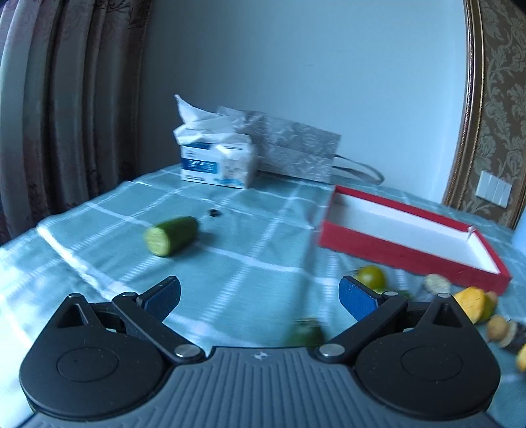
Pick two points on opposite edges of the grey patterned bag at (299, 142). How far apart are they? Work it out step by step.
Real size ≈ 12.1 cm
Edges: (291, 176), (305, 124)
Size in the image = sqrt((305 - 291)^2 + (176 - 124)^2) = 54 px
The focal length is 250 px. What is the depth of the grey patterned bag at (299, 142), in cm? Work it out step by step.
Distance from the camera = focal length * real size / size in the image = 250 * 12.1 / 54 = 56.0 cm
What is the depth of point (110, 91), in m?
0.67
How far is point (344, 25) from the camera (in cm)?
60.6
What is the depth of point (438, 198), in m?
0.68
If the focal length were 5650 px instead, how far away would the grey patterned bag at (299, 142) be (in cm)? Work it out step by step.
Distance from the camera = focal length * real size / size in the image = 5650 * 12.1 / 54 = 1266.0 cm
